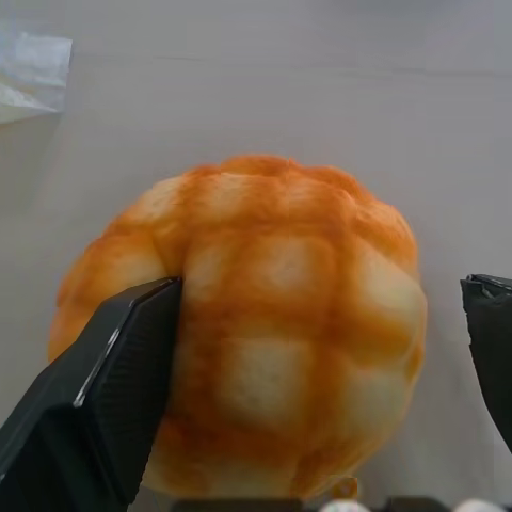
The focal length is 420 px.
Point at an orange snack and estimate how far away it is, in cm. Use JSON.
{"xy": [257, 331], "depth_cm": 7.9}
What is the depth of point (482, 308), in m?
0.09
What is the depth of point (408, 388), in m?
0.09
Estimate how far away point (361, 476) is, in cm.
9.3
